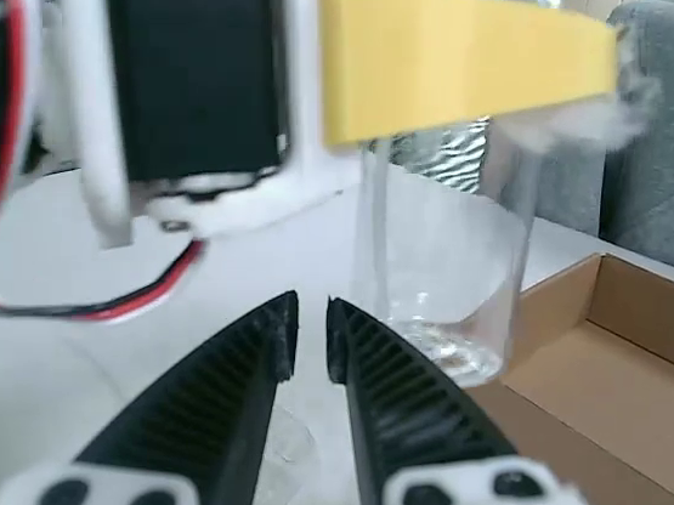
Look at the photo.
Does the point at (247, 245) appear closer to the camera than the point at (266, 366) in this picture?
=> no
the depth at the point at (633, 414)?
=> 0.319 m
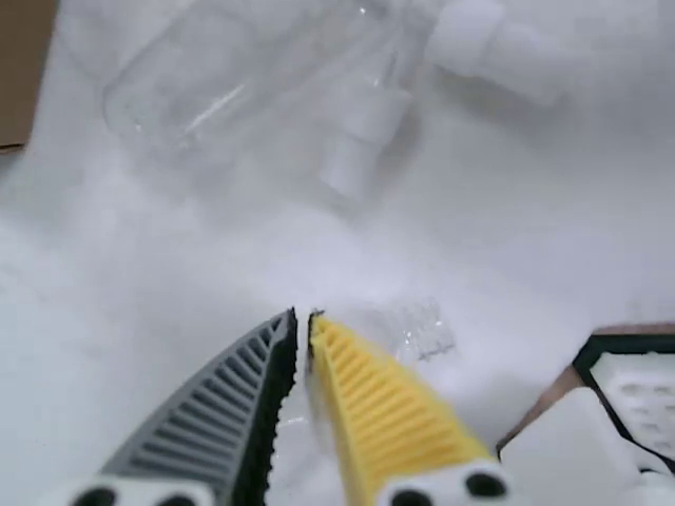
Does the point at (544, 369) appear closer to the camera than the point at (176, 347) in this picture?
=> yes
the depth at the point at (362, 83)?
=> 0.170 m
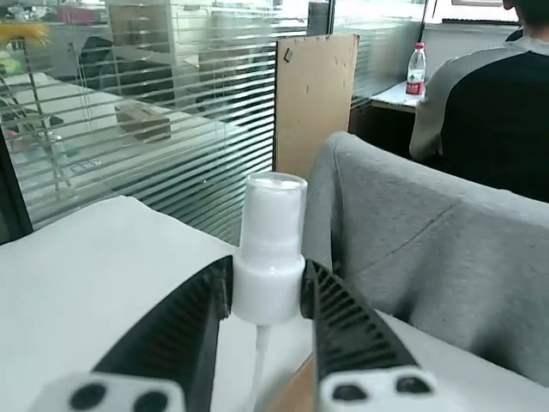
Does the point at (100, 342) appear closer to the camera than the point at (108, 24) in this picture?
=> yes
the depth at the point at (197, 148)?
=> 0.981 m
